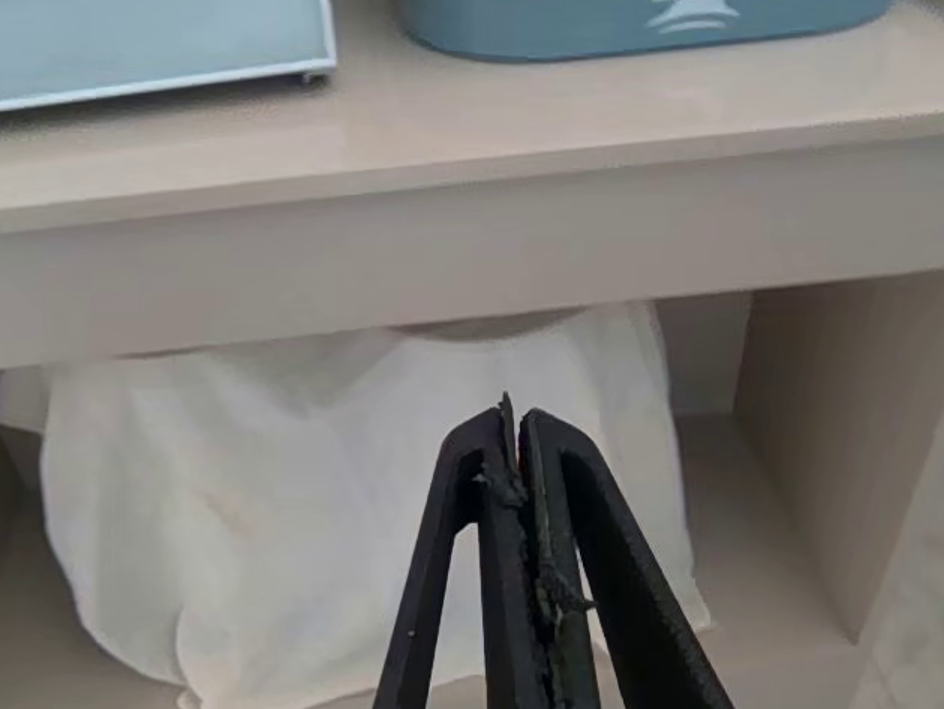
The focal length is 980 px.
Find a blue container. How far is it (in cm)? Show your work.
Pixel: (487, 5)
Edges: (399, 8), (886, 8)
Apparent size = 886 - 399 = 487 px
Actual size ≈ 30.6 cm
Depth = focal length · actual size / apparent size = 980 · 30.6 / 487 = 61.6 cm
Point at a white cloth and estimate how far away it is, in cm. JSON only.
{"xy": [234, 466], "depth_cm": 75.9}
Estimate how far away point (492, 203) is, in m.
0.53
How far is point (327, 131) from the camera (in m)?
0.54
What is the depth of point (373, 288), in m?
0.56
